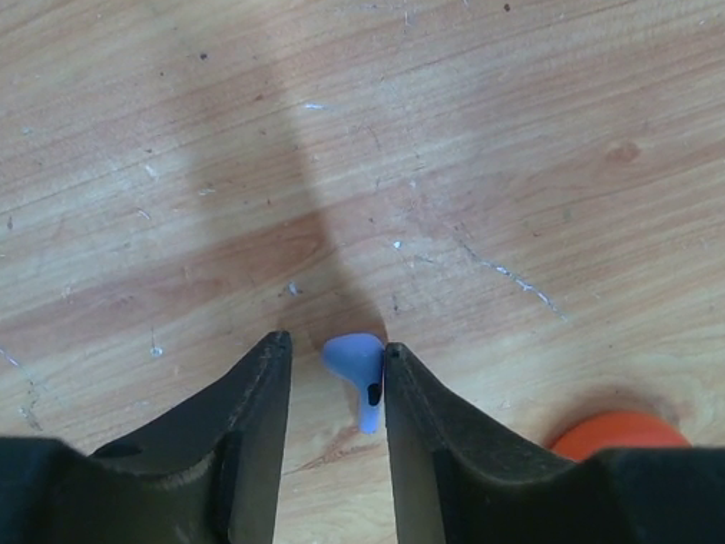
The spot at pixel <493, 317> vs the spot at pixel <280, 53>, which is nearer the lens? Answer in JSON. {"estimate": "spot at pixel <280, 53>"}
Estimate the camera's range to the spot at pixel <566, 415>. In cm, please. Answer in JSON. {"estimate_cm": 17.5}
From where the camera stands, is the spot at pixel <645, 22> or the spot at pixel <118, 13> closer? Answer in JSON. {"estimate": "spot at pixel <118, 13>"}
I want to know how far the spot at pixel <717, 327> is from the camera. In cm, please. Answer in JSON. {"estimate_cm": 17.4}
